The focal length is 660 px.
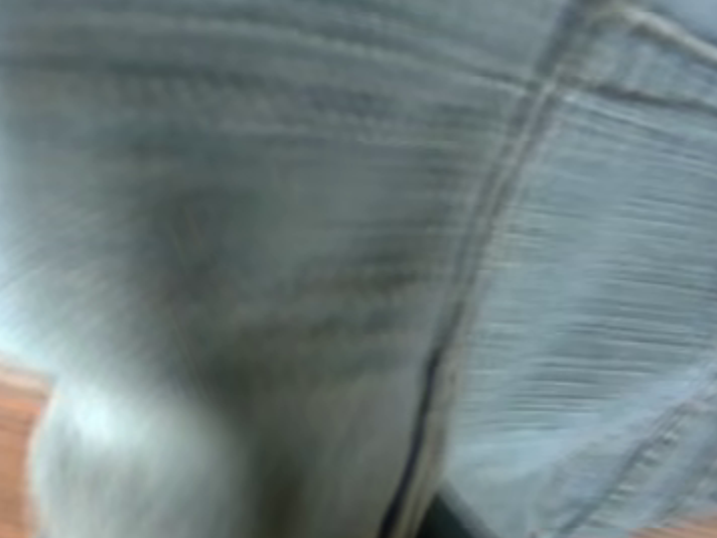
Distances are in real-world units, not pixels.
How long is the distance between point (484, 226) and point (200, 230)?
85 millimetres

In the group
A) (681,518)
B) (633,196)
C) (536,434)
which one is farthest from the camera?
(681,518)

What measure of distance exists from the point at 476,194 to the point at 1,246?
0.437 ft

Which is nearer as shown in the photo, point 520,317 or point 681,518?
point 520,317

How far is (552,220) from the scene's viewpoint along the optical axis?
0.208 metres

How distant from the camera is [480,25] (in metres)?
0.166

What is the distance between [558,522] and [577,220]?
13.8cm

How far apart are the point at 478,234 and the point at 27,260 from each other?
0.129 metres

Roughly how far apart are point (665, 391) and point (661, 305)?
0.124 ft

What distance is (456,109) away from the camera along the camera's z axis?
0.179 metres

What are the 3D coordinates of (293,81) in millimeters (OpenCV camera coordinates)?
(-17, -47, 161)

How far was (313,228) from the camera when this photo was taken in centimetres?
18.2

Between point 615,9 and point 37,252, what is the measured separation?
165 mm

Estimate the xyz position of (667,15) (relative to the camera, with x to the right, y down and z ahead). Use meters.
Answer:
(0.082, -0.068, 0.179)

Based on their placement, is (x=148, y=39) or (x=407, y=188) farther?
(x=407, y=188)

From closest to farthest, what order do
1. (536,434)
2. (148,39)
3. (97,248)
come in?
(148,39), (97,248), (536,434)

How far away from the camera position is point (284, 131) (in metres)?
0.167

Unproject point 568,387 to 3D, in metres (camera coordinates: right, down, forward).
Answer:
(0.073, 0.041, 0.236)

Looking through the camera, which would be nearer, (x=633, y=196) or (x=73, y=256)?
(x=73, y=256)

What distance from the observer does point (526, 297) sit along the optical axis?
0.710ft

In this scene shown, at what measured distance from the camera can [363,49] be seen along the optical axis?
16.2 cm

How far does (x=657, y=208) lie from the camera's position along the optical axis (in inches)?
8.49

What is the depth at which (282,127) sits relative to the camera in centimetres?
16.6
